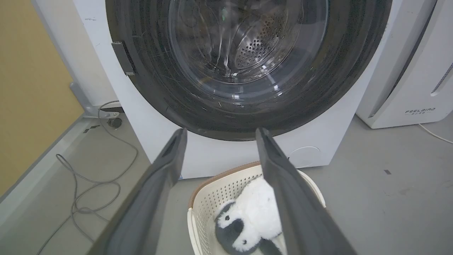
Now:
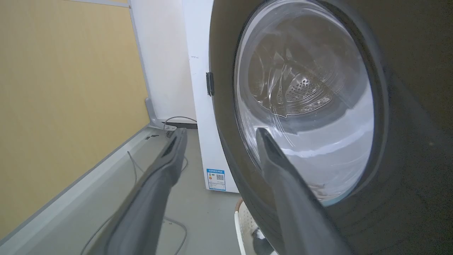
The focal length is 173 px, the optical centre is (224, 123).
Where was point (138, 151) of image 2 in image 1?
[77, 148]
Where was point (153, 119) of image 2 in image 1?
[88, 107]
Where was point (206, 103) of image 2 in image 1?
[128, 84]
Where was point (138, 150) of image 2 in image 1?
[77, 147]
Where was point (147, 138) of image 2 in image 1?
[85, 131]
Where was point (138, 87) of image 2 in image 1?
[55, 70]
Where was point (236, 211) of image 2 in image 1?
[190, 208]
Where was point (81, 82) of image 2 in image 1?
out of view
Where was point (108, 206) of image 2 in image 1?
[47, 224]
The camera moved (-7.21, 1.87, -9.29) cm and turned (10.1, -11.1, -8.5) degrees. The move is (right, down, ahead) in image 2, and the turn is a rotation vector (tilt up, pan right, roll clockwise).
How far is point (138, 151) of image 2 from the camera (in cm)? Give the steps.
Match in image 1: (77, 148)
Lens distortion: too large to triangulate
Depth ≈ 103.0 cm
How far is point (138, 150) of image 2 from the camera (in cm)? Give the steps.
Match in image 1: (77, 147)
Lens distortion: too large to triangulate
Depth ≈ 104.4 cm
